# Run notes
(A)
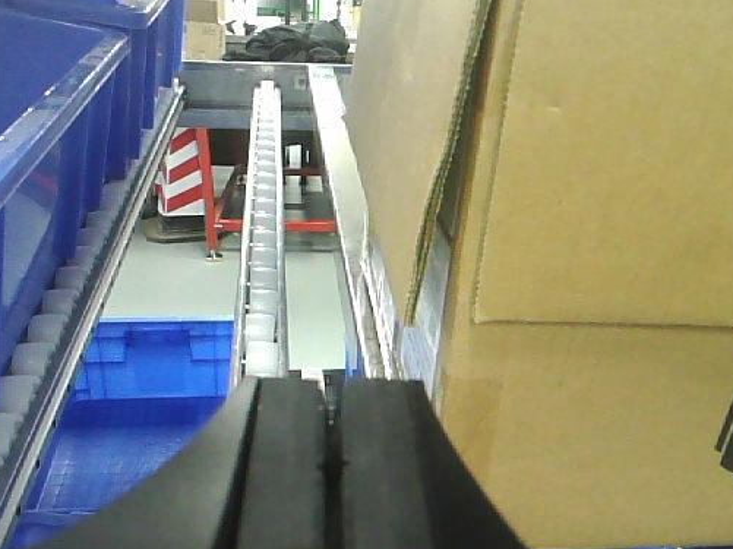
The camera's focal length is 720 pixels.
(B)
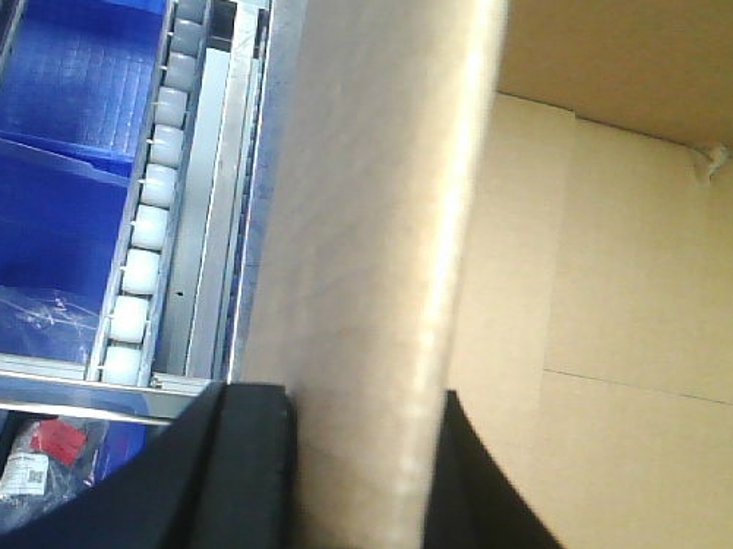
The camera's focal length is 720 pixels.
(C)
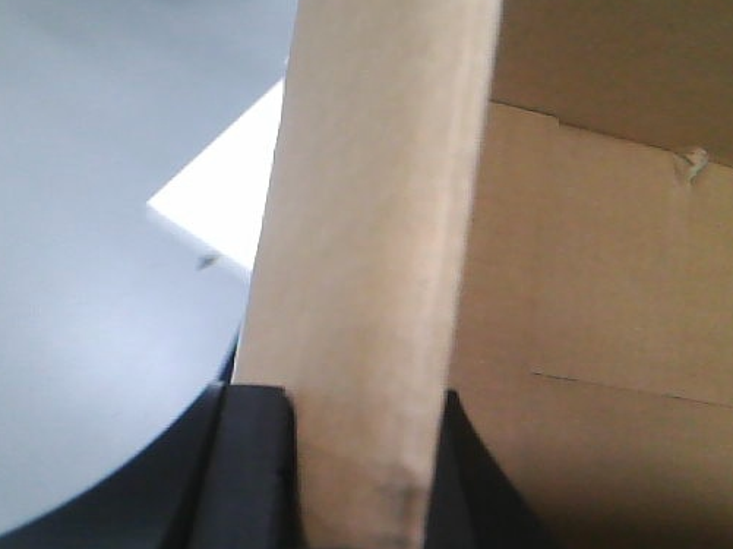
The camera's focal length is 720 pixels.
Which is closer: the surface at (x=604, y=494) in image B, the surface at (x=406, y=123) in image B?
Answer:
the surface at (x=406, y=123) in image B
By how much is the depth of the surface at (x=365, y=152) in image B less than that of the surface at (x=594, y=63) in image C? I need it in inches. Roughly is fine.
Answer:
9 inches
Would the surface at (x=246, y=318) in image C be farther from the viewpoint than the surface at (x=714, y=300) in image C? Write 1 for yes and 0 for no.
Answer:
0
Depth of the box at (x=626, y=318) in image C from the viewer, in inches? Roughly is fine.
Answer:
14 inches
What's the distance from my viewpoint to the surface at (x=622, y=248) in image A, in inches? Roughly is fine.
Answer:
10 inches
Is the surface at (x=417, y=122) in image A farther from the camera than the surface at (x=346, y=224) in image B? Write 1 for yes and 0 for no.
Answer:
1
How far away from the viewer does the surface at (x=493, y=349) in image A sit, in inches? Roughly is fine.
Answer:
10 inches
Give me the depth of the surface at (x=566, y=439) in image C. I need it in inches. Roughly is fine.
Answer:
13 inches
